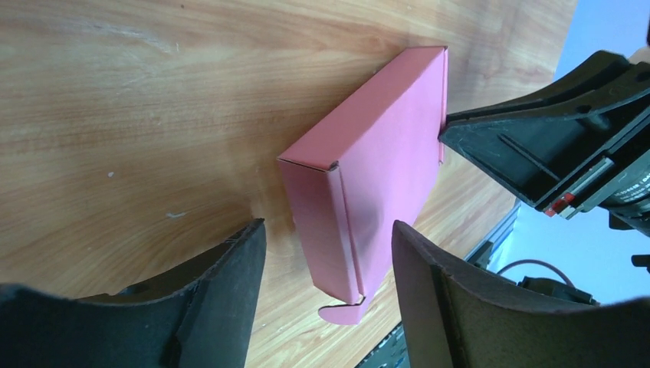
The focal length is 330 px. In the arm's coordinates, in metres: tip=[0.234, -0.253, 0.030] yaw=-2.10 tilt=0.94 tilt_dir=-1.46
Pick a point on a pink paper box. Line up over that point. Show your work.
Pink paper box: pixel (359, 165)
Spot straight below the gripper: (327, 226)
Gap right in the image: about 0.004 m
Gap up in the image: about 0.031 m
Image right, in the arm's axes = (cos(yaw), sin(yaw)) = (cos(-2.10), sin(-2.10)) = (-0.505, -0.863)
Image up, in the arm's axes = (-sin(yaw), cos(yaw)) = (0.863, -0.505)
Move = gap right * image right + gap up * image up = 0.004 * (-0.505, -0.863) + 0.031 * (0.863, -0.505) = (0.025, -0.019) m
Goal = tip + move = (0.234, -0.253) + (0.025, -0.019) = (0.259, -0.272) m
Distance to move = sqrt(0.025^2 + (-0.019)^2) = 0.031 m
Already lined up (within 0.02 m)? 0.031 >= 0.02, so no
